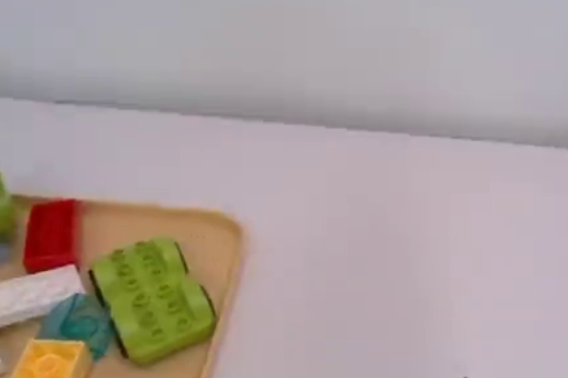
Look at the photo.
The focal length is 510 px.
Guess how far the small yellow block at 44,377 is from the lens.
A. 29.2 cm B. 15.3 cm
A.
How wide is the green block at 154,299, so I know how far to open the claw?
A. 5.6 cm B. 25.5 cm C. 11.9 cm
A.
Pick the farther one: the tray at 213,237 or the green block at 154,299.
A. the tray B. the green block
A.
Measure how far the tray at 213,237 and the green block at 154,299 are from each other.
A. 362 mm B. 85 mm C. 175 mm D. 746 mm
B.
